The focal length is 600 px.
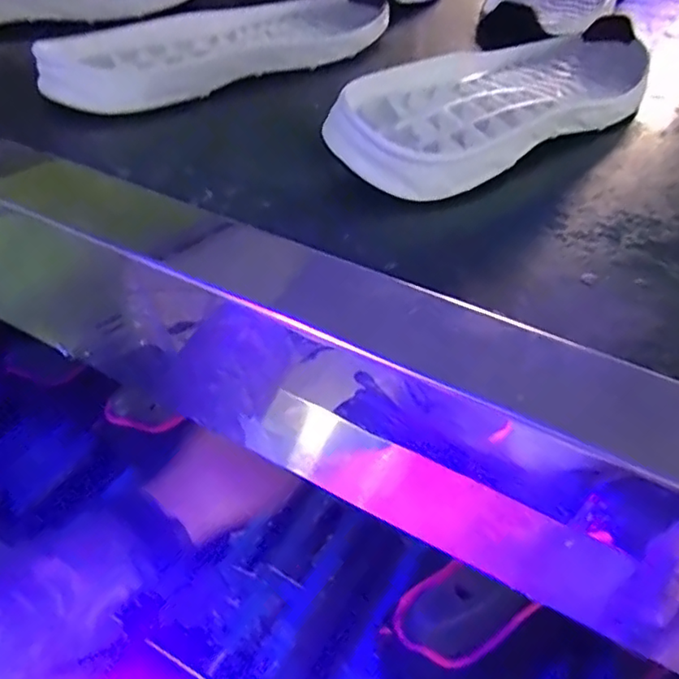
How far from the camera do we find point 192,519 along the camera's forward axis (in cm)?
41.4

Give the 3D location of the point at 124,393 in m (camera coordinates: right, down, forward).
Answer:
(-0.201, 0.051, 0.559)

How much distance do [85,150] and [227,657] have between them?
15.44 inches

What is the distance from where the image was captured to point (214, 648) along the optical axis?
1.580ft

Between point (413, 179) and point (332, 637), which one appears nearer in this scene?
point (413, 179)

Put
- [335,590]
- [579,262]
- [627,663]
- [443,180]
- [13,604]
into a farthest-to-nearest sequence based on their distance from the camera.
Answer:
[335,590]
[627,663]
[13,604]
[443,180]
[579,262]

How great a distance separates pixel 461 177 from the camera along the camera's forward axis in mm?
287

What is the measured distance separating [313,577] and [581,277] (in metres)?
0.39

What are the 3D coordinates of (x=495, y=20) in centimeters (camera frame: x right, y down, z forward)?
(12.8, -26.3, 49.2)

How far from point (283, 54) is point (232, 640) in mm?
448

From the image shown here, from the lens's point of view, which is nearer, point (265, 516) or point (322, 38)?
point (322, 38)

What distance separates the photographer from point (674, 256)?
0.26m

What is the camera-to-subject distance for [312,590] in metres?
0.53

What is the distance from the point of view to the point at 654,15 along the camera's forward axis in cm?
54.7

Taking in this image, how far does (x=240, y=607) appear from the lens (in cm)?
50.4

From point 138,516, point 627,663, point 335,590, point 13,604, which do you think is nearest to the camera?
point 13,604

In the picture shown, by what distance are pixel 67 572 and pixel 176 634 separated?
17.6 cm

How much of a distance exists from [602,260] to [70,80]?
1.001ft

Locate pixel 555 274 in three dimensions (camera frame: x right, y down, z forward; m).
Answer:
(0.091, -0.027, 0.251)

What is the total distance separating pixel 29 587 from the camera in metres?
0.33

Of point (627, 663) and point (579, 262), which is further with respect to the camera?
point (627, 663)

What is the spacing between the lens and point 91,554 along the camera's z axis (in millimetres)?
359

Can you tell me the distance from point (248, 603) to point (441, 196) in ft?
1.28
